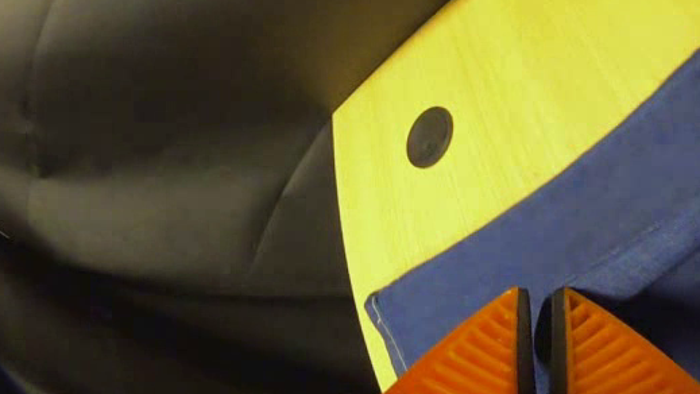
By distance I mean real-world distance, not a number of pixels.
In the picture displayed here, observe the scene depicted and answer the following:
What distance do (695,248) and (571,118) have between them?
0.419 feet

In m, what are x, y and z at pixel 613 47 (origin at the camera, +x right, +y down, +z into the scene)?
(0.157, -0.104, 0.212)

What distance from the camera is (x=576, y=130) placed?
22.6 cm

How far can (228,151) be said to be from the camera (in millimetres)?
507

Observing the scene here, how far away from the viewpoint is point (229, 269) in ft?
2.075

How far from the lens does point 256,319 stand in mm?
655

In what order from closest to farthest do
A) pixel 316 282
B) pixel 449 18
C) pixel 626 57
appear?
pixel 626 57 → pixel 449 18 → pixel 316 282

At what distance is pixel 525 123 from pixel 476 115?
0.160 feet

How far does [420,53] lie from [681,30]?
0.248 metres

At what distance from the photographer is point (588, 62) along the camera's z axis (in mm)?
227

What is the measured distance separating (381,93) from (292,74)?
0.094 meters

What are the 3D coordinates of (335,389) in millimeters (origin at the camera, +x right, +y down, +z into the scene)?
(-57, 335, 624)

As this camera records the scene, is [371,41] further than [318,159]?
No

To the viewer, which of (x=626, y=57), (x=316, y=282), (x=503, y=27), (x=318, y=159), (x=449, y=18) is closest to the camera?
(x=626, y=57)

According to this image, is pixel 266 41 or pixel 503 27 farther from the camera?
pixel 266 41

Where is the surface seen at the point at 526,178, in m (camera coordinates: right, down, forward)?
(0.109, -0.012, 0.252)

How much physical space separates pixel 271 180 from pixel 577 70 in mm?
417

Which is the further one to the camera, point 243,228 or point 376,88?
point 243,228

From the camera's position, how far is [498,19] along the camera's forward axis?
1.003ft

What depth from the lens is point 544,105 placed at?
0.253 metres

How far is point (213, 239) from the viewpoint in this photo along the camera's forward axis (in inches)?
23.65

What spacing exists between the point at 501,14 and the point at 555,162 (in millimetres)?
163

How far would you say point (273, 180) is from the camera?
1.845ft
